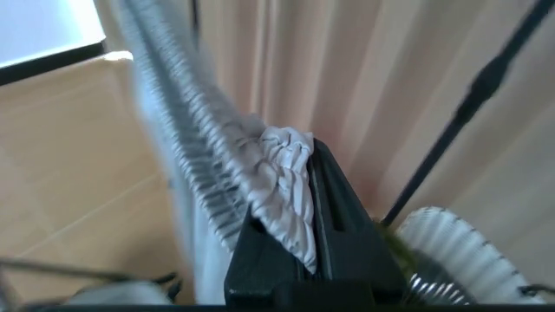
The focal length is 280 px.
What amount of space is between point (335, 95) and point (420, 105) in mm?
226

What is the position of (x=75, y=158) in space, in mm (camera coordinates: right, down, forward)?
(-845, 0, 1180)

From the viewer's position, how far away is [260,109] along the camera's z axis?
1.061 m

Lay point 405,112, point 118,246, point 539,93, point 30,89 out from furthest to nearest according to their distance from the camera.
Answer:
1. point 30,89
2. point 118,246
3. point 405,112
4. point 539,93

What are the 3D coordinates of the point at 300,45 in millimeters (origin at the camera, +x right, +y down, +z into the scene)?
(68, -320, 802)

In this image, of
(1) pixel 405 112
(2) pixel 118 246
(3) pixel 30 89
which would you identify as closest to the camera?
(1) pixel 405 112

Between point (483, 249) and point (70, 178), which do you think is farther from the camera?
point (70, 178)

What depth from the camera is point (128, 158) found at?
3.875 ft

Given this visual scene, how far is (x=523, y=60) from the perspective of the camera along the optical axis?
534 mm

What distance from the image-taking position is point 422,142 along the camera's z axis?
76.1cm

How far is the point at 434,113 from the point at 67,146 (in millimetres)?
1389

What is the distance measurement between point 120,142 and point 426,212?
1.198 m

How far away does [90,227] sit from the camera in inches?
39.85

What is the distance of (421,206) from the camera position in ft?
2.556

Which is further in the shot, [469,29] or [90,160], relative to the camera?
[90,160]

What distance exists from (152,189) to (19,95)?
92.5cm

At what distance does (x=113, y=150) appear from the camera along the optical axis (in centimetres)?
120.4

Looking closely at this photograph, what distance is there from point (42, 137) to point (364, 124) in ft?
4.364

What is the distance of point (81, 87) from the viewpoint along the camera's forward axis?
1445mm

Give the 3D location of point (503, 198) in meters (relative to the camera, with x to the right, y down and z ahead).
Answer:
(0.584, 0.103, 0.723)

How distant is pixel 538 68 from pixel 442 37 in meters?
0.177

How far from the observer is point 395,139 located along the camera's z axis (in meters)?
0.799

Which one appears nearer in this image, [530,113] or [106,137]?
[530,113]
